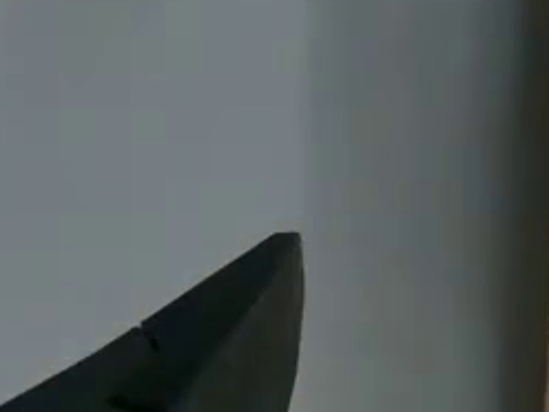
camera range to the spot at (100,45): 16.6 cm.
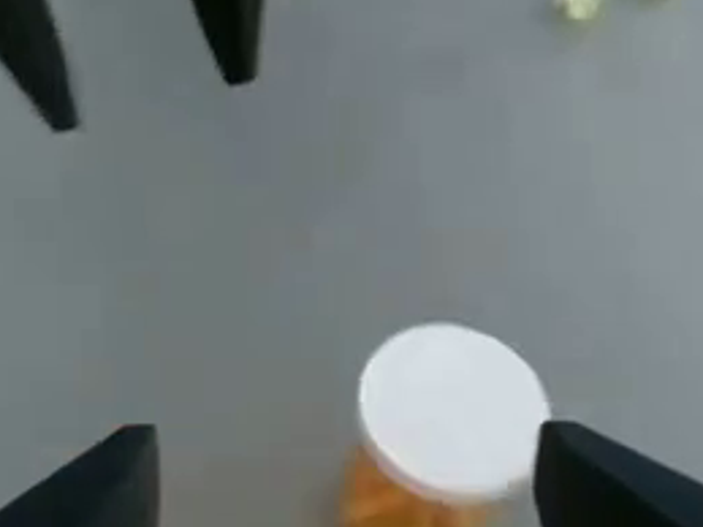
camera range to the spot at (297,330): 29.1 cm.
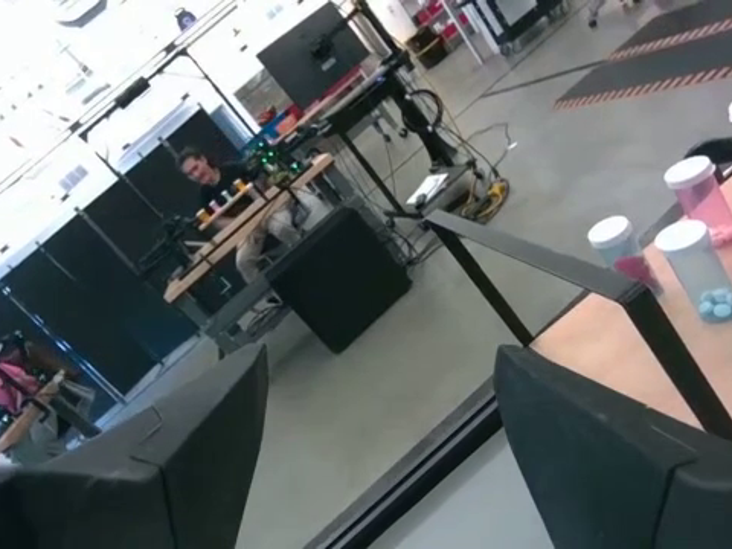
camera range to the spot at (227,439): 7.7 cm.
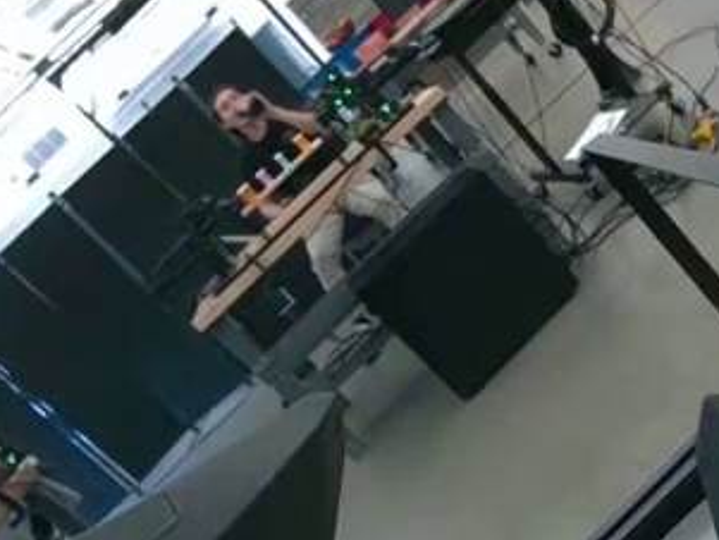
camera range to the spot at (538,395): 213.7 cm.
